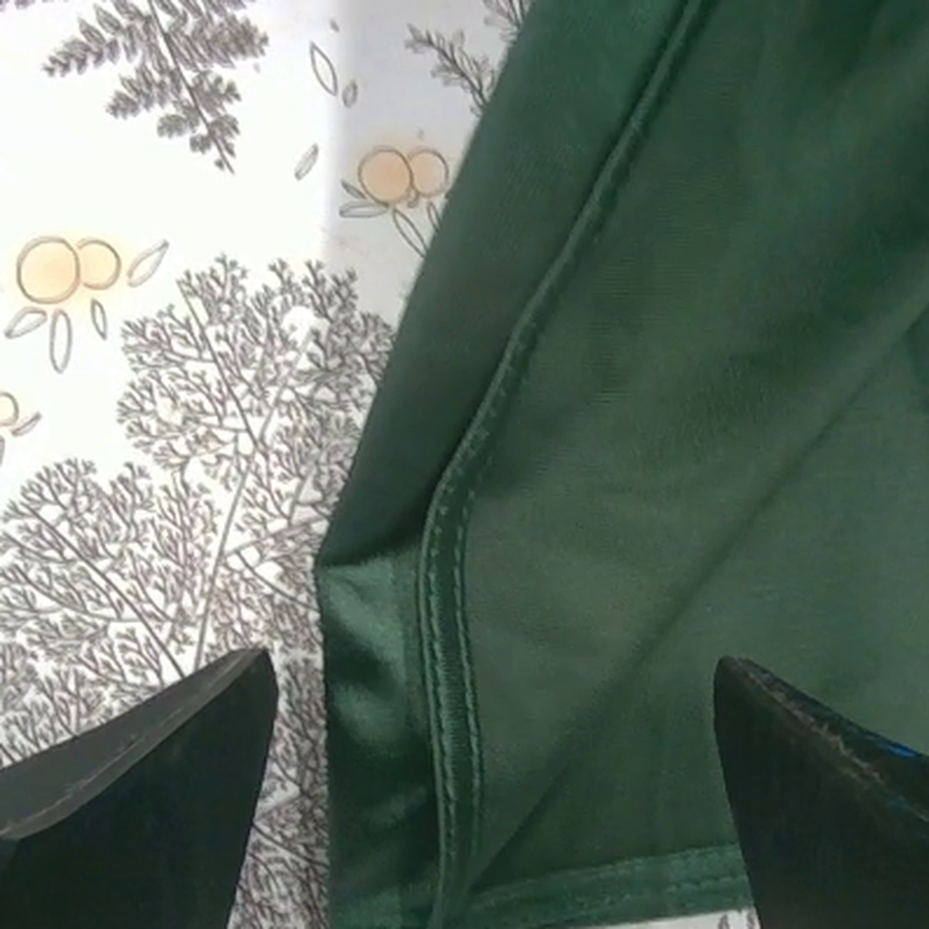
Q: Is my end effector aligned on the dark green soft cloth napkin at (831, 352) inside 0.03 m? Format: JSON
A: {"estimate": false}
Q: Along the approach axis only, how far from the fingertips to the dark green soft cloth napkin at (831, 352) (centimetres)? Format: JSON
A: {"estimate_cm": 6.5}
